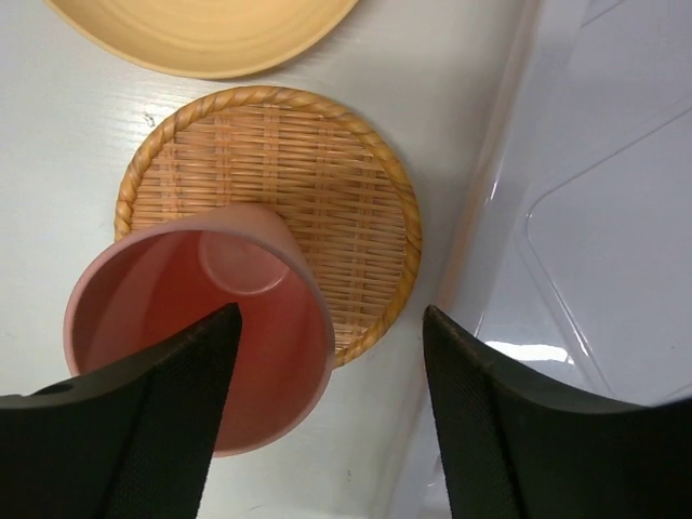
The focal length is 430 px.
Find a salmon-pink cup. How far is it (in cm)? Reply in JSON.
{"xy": [174, 270], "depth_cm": 22.7}
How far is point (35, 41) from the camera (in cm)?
22.9
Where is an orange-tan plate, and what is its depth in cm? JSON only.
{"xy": [193, 38], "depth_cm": 22.7}
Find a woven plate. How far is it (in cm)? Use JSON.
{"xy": [287, 150], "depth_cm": 24.0}
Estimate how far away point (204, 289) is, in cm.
25.5
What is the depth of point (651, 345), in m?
0.300
